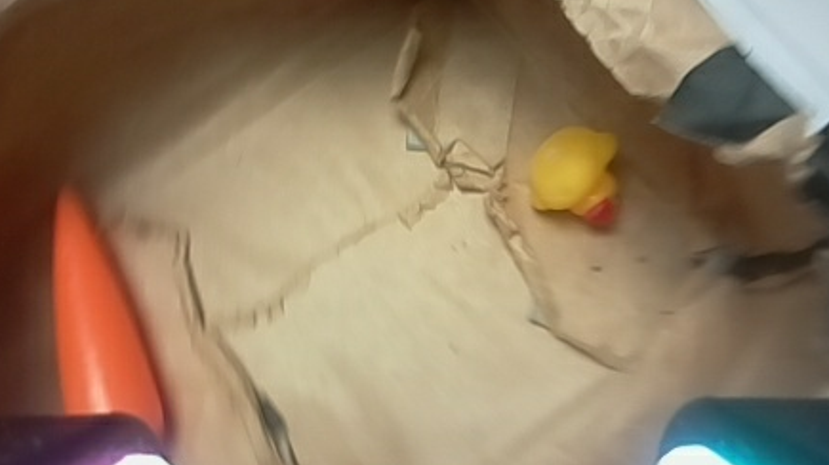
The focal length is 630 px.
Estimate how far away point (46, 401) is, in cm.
23.0
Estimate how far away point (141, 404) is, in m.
0.21
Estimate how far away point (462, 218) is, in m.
0.23
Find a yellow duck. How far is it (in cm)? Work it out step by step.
Pixel: (572, 180)
Endpoints: (574, 128), (574, 212)
Size in pixels = 212 - 128 = 84 px
Physical size: about 2.9 cm
Depth = focal length * physical size / size in pixels = 630 * 2.9 / 84 = 21.8 cm
